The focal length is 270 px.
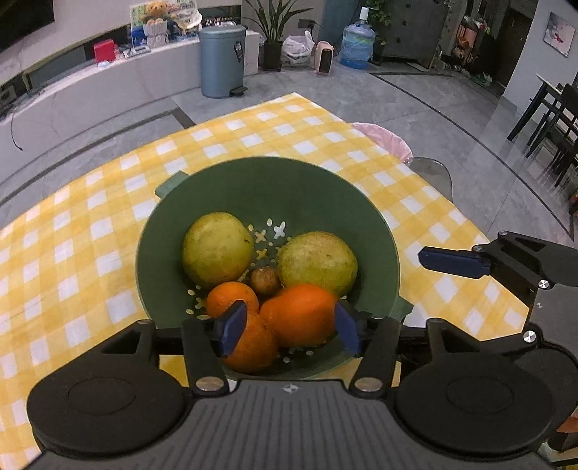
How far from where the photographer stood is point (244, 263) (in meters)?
0.227

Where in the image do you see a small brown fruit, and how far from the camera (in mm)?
(264,280), 231 mm

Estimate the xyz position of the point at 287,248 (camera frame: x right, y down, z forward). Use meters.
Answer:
(-0.002, 0.005, 0.221)

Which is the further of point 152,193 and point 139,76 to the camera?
point 139,76

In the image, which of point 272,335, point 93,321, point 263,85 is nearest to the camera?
point 272,335

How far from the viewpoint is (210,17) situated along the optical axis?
4.023 feet

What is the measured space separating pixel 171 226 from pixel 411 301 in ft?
0.800

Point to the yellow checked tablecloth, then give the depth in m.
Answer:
[72, 253], 0.243 m

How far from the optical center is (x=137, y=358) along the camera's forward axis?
2.54 inches

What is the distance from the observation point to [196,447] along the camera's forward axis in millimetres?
39

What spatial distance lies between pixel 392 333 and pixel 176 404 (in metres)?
0.074

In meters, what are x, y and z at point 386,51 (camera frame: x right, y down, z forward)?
(0.907, -1.787, 1.943)

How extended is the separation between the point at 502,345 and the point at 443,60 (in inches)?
168.30

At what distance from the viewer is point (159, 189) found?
0.677 feet

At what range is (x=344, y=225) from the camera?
246mm

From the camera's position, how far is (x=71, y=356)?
18.0 centimetres

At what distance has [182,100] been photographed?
4.140 ft

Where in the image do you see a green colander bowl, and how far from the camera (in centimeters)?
(325, 188), 24.7 centimeters

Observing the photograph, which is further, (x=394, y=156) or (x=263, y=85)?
(x=263, y=85)

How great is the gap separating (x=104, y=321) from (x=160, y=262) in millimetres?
100
